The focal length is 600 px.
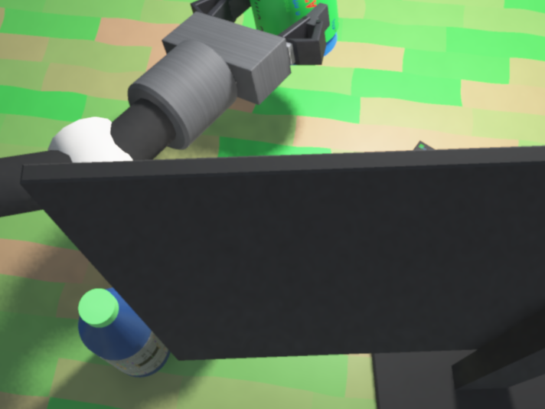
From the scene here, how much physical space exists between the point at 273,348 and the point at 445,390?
0.729 ft

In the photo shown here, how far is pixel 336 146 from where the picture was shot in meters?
0.762

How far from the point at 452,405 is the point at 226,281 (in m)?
0.394

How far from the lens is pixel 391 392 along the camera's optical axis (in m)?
0.630

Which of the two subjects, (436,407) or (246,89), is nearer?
(246,89)

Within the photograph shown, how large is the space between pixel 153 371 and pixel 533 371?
375 mm

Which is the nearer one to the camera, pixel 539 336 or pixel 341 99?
pixel 539 336

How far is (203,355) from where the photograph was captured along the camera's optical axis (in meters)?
0.541

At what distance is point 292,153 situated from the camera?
75.9cm

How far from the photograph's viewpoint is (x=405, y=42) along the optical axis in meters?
0.828

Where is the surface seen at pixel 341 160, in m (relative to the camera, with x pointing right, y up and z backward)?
(0.025, 0.016, -0.220)

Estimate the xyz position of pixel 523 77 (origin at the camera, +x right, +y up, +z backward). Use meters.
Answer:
(0.334, 0.168, -0.803)

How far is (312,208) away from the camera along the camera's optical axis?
249mm

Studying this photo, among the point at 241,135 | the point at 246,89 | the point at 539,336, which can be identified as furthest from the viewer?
the point at 241,135

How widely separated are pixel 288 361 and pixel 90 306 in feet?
0.809

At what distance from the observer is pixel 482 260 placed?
1.046 feet

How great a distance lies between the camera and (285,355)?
1.822 ft
